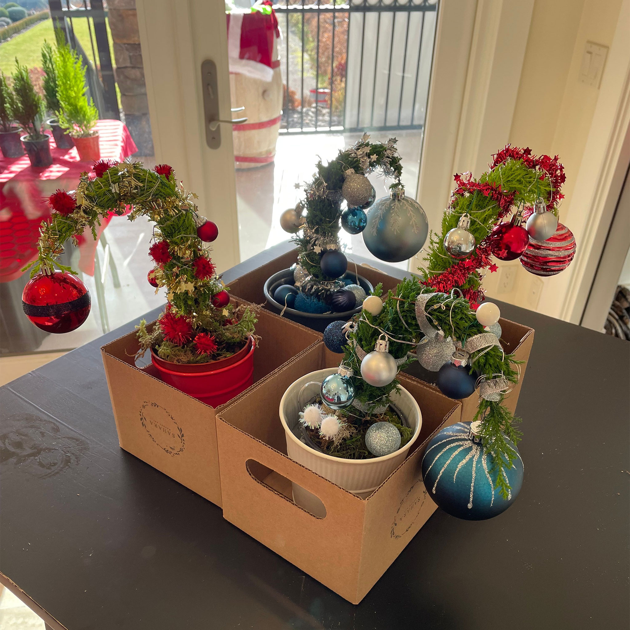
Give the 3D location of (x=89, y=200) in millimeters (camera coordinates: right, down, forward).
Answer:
(-282, -142, 708)

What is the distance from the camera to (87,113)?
5.43ft

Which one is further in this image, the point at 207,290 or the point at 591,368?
the point at 591,368

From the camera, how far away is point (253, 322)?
0.87 meters

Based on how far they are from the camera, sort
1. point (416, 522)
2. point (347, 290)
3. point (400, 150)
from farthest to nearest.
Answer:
1. point (400, 150)
2. point (347, 290)
3. point (416, 522)

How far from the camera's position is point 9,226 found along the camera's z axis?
1.71 metres

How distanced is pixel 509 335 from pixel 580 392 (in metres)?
0.21

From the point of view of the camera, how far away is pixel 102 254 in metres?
1.87

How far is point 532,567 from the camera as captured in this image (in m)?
0.71

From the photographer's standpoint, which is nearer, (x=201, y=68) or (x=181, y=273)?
(x=181, y=273)

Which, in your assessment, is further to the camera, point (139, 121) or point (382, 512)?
point (139, 121)

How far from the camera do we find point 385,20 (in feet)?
6.00

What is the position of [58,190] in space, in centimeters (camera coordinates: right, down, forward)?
(-32, -15, 70)

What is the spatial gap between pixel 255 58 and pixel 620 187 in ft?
4.01

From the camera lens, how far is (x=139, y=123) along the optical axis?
1707 mm

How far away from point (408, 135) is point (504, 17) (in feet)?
1.52

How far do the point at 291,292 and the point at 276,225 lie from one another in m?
1.09

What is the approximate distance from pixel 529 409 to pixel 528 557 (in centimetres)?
30

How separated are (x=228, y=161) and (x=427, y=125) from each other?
2.31 feet

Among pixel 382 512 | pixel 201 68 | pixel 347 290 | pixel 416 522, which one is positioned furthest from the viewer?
pixel 201 68

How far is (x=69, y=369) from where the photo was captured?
40.2 inches

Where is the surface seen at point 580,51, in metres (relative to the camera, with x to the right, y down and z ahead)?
(0.87, -0.87, 1.87)

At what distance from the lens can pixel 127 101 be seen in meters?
1.67
